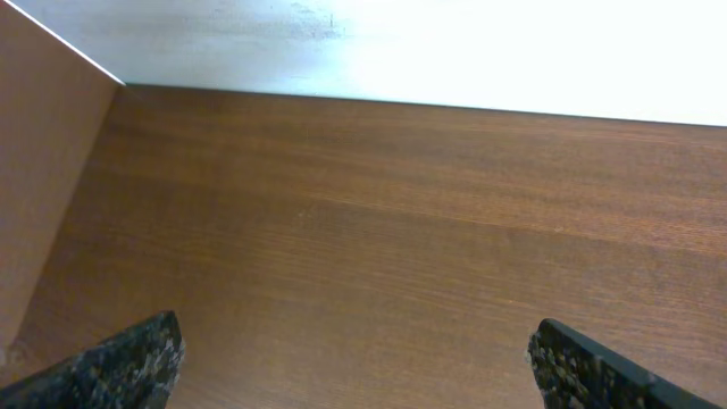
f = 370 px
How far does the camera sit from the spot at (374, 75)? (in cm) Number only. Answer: 45.9
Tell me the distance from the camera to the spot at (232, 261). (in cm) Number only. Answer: 48.0
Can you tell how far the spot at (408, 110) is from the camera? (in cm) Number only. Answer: 49.5
